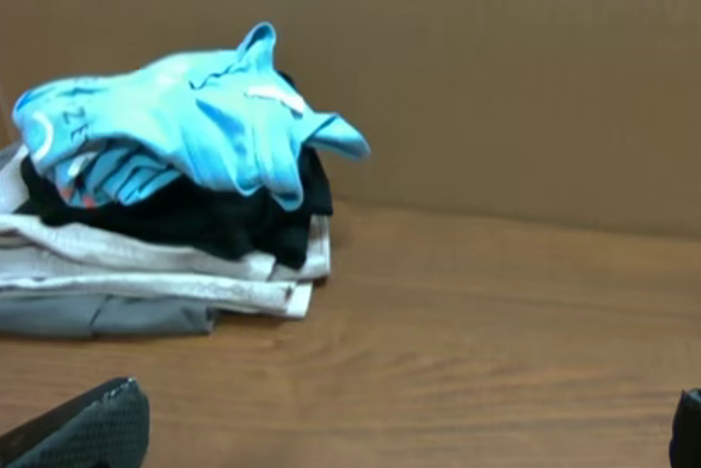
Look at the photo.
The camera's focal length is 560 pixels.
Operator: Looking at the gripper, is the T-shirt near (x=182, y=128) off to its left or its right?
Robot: left
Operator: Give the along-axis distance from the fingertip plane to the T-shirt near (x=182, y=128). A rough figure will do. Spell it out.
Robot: two hundred ninety-four millimetres
